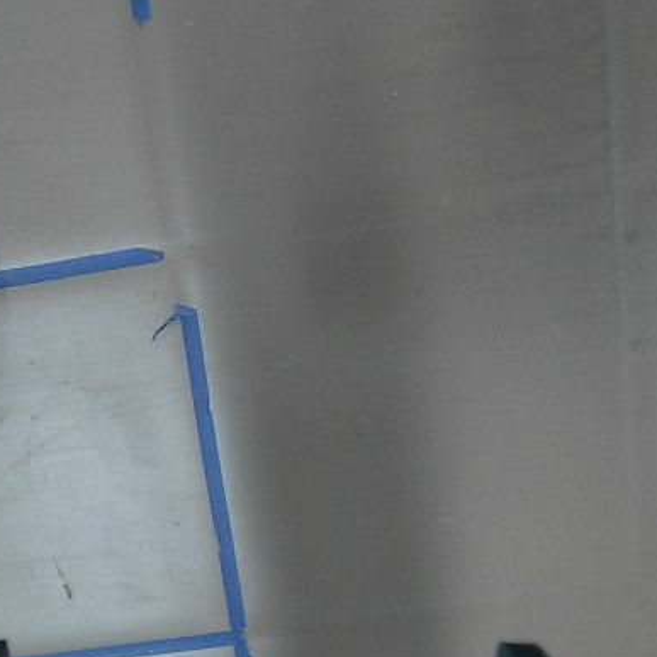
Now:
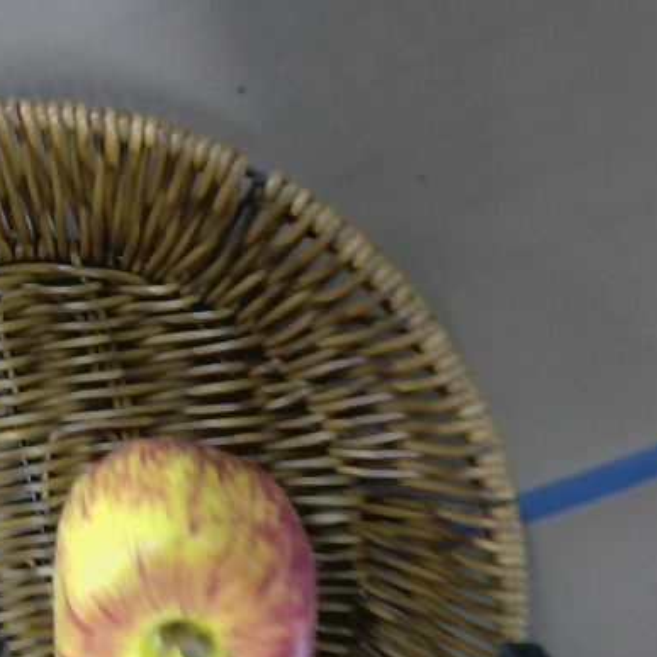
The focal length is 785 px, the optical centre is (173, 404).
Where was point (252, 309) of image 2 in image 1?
out of view
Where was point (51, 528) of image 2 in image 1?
out of view
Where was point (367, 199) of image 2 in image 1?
out of view
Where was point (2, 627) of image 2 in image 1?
out of view
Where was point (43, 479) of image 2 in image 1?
out of view
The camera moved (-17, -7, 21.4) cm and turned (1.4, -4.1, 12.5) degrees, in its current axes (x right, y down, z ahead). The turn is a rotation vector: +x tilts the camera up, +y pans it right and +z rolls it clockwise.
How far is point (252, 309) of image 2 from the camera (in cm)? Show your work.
Same point in image 1: out of view, so can't triangulate
Estimated depth ≈ 20.4 cm
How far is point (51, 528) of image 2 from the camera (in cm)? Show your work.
Same point in image 1: out of view, so can't triangulate
Estimated depth ≈ 22.4 cm
